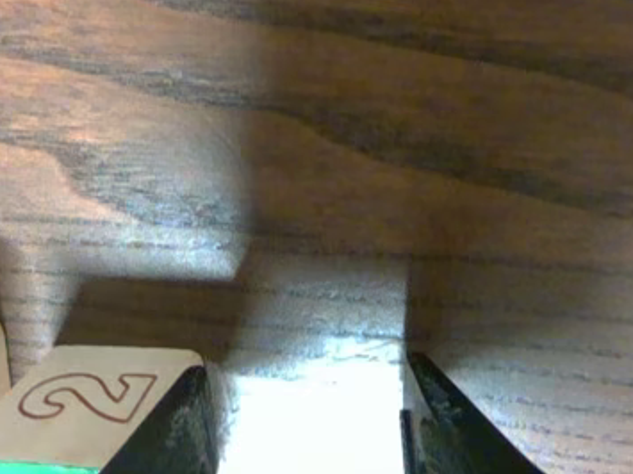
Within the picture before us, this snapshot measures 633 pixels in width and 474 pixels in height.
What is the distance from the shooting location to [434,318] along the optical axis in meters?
0.097

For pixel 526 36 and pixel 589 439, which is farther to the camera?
pixel 589 439

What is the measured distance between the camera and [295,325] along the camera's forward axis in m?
0.101

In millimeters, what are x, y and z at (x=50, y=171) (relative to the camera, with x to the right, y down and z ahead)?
(-45, -11, 96)

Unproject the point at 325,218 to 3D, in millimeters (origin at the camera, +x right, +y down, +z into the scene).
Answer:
(1, -3, 93)

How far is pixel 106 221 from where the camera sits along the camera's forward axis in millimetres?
98

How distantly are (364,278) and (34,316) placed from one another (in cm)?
6.2

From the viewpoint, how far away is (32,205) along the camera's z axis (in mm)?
98

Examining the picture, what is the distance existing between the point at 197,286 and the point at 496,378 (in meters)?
0.053

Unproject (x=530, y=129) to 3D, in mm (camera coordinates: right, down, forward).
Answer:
(31, -16, 85)

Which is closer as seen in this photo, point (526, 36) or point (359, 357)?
point (526, 36)

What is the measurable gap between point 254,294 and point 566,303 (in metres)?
0.051

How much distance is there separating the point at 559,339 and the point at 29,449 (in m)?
0.082

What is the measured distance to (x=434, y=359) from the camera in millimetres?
100

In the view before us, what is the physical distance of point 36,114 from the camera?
0.304 ft

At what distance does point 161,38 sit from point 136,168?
0.071 feet

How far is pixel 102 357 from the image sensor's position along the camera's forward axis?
10.4 centimetres

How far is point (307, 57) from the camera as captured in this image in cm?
8.5

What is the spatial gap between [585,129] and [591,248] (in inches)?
0.74

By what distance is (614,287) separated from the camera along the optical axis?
9.2 cm
